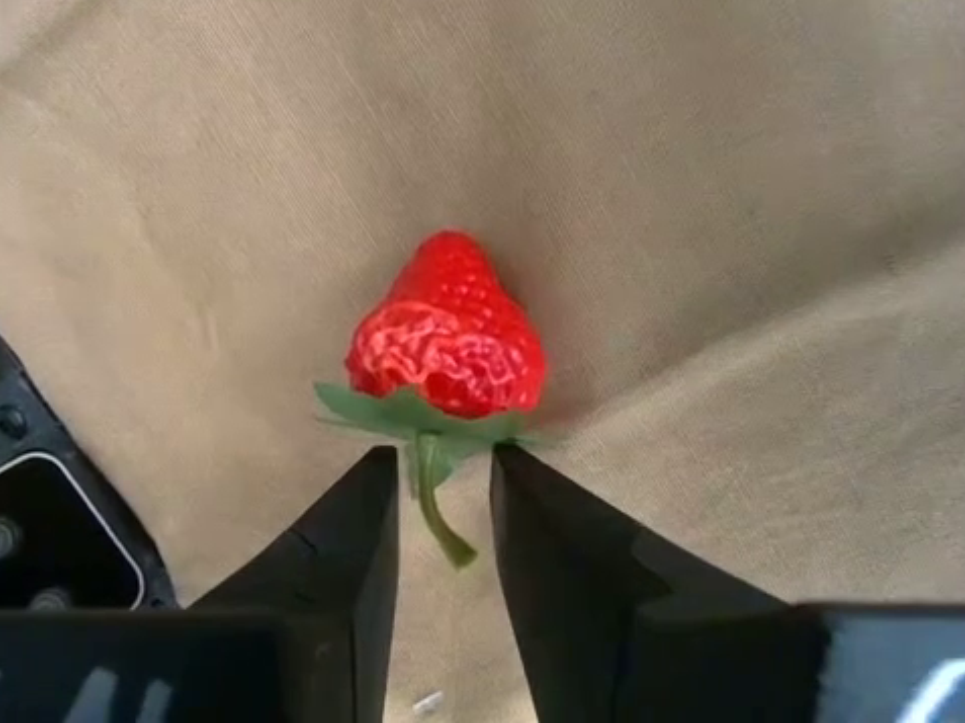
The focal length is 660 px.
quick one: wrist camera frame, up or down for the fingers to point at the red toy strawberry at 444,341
Go up to aim at the red toy strawberry at 444,341.
